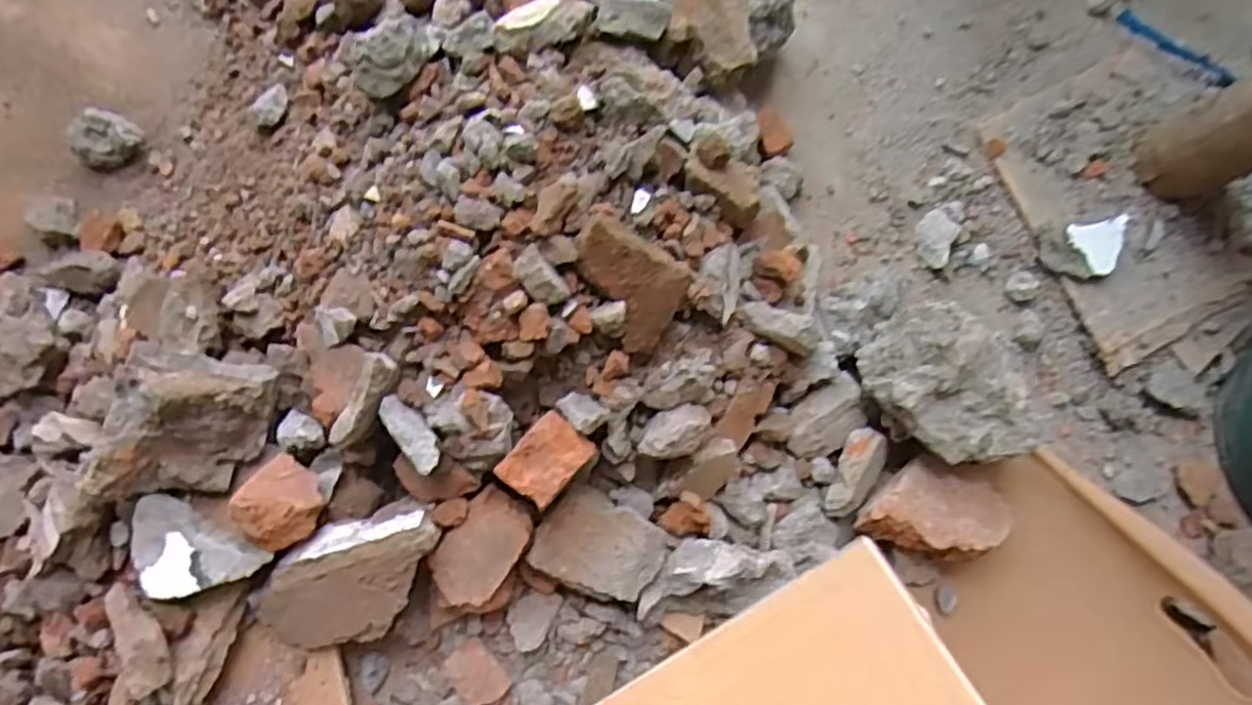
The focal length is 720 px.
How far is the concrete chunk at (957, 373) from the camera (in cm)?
55.0
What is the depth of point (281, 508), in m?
0.467
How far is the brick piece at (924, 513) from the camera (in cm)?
58.6
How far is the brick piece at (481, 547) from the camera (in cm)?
53.1
